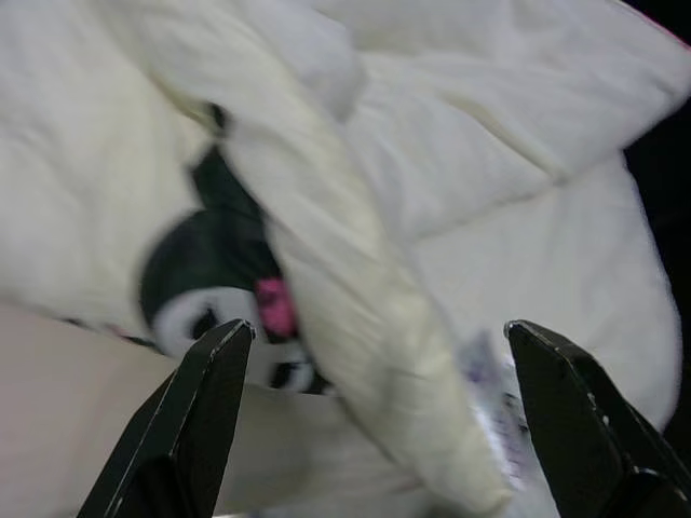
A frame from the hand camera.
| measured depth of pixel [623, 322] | 0.36 meters |
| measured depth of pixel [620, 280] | 0.38 meters |
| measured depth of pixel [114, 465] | 0.07 meters |
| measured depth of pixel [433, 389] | 0.23 meters |
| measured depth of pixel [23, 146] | 0.23 meters |
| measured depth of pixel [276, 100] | 0.21 meters |
